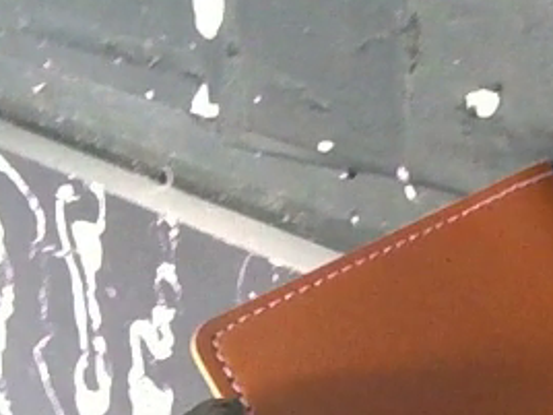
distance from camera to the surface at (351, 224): 23.8 centimeters
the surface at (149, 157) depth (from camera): 29.7 centimeters
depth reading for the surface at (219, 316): 16.2 centimeters
